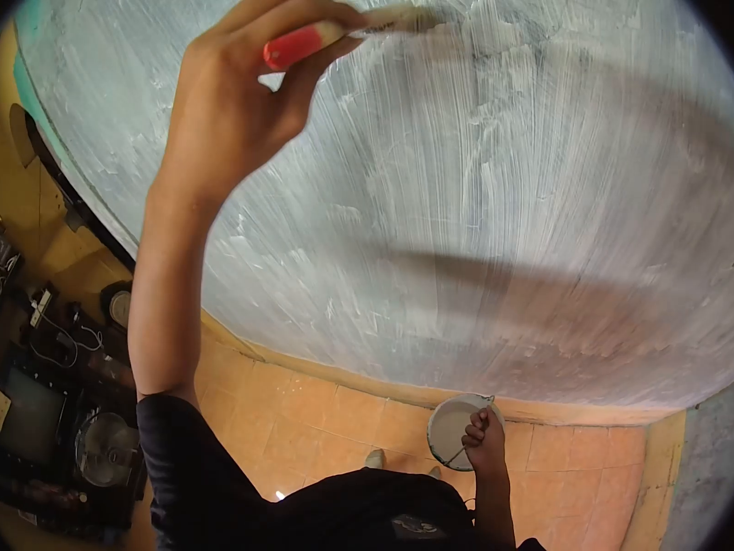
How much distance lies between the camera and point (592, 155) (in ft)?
0.726

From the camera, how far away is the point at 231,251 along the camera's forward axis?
2.071 feet

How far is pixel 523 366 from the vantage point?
2.287 ft

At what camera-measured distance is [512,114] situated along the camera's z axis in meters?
0.231

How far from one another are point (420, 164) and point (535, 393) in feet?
3.147

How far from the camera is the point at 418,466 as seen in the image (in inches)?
45.91

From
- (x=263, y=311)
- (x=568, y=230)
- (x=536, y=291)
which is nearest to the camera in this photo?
(x=568, y=230)

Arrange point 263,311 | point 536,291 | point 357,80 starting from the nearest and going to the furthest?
1. point 357,80
2. point 536,291
3. point 263,311

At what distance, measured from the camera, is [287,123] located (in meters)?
0.122

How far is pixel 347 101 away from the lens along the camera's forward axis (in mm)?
275

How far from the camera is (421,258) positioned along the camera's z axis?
0.469 metres

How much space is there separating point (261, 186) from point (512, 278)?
0.447m

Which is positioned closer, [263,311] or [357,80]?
[357,80]

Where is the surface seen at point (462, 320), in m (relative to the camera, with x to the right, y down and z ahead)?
(0.213, 0.099, 0.597)

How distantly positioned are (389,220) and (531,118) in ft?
0.826

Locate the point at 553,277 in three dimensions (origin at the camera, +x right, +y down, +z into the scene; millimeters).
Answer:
(314, 0, 399)

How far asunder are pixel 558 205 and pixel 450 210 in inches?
5.97

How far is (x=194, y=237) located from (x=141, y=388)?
0.640 ft

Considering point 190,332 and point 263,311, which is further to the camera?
point 263,311

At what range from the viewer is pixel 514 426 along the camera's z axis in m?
1.339

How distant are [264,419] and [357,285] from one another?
1352 mm

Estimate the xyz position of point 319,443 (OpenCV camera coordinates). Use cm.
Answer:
(-25.6, 93.6, 136.2)
